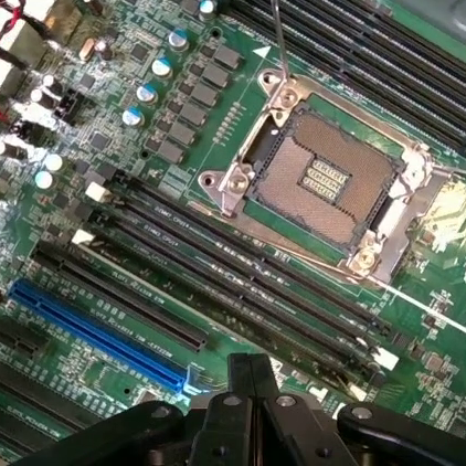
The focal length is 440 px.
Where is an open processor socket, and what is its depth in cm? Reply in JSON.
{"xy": [328, 173], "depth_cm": 20.8}
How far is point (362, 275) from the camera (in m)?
0.20
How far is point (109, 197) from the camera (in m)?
0.19
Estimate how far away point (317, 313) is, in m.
0.20
